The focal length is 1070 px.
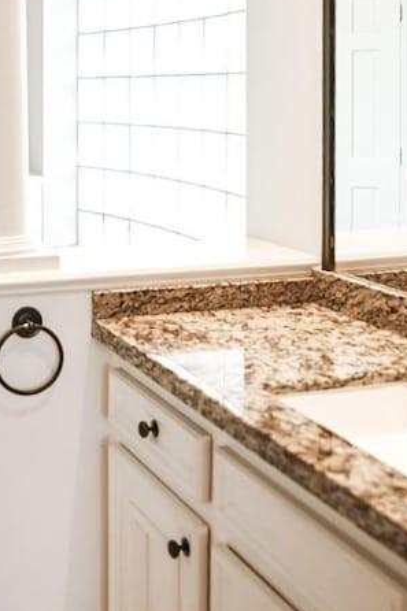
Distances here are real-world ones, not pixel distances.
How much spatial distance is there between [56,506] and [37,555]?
11cm

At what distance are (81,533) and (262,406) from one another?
84cm

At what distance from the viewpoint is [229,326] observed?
220 centimetres

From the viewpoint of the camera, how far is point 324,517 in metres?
1.43

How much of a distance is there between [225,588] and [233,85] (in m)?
2.25

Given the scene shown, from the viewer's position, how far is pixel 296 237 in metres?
2.64

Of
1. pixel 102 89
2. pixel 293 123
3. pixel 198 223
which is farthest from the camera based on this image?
pixel 102 89

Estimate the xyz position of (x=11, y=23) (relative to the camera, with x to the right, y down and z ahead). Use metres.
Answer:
(-0.41, -0.61, 2.25)

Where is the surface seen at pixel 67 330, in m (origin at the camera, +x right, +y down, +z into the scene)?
(-0.28, 0.05, 2.22)

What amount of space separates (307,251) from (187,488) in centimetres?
92

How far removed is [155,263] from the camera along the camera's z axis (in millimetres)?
2341

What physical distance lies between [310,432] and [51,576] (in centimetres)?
101

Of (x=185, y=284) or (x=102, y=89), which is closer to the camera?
(x=185, y=284)

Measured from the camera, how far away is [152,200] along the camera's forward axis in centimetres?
431

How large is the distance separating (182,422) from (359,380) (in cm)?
31

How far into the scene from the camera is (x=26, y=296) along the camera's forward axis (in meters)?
2.17

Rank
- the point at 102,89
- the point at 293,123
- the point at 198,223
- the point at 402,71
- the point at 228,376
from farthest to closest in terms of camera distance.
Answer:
1. the point at 102,89
2. the point at 198,223
3. the point at 293,123
4. the point at 402,71
5. the point at 228,376

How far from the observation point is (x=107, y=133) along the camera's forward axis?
15.3ft

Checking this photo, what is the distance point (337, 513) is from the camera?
136 centimetres

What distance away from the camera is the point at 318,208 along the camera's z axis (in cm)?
253

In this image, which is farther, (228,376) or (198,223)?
(198,223)

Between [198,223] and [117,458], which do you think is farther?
[198,223]

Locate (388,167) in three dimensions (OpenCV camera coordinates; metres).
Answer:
(0.39, -0.29, 2.25)
